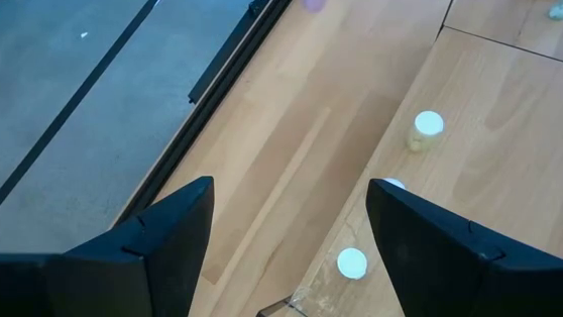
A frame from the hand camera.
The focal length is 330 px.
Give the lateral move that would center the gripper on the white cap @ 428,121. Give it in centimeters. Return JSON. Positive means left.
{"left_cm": -15.8}
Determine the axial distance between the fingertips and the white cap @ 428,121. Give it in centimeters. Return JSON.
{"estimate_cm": 22.2}
